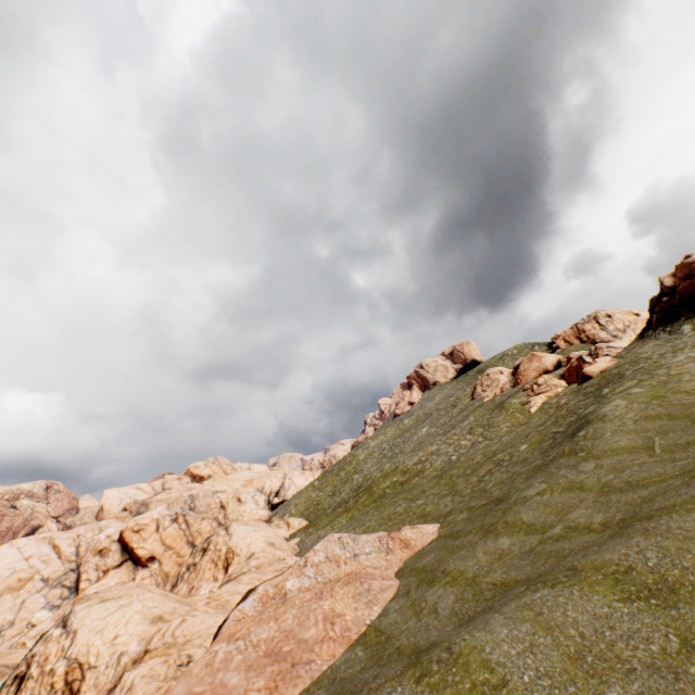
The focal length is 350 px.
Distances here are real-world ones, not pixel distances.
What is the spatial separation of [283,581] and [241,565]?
10.7 meters

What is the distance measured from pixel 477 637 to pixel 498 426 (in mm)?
48657

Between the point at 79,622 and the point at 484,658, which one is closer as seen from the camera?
the point at 484,658

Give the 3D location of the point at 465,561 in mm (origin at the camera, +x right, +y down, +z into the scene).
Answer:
(4029, 7334, 11883)

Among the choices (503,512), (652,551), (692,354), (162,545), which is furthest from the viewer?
(162,545)

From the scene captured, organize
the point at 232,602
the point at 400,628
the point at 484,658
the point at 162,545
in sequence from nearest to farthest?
the point at 484,658 → the point at 400,628 → the point at 232,602 → the point at 162,545

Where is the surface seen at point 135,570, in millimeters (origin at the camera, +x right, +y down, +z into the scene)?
(-39253, 41261, 64250)

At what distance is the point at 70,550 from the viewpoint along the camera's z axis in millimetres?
69000

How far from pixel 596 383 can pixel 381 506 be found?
76.1ft

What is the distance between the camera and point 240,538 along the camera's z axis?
34312 millimetres

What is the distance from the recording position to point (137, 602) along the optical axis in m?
21.3

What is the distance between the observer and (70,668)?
1778cm

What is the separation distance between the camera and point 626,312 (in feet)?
251

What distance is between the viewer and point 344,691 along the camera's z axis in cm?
694

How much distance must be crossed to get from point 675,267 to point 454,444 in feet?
111

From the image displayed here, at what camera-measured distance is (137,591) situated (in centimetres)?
2239

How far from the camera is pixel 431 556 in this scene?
14.7 metres

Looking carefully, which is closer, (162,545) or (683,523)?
(683,523)

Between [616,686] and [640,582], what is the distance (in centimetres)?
205

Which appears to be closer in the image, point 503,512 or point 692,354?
point 503,512

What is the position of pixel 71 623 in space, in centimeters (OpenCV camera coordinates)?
(-1609, 1609, 2023)

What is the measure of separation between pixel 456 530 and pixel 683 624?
44.2 feet

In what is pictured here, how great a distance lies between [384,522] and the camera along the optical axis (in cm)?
2888
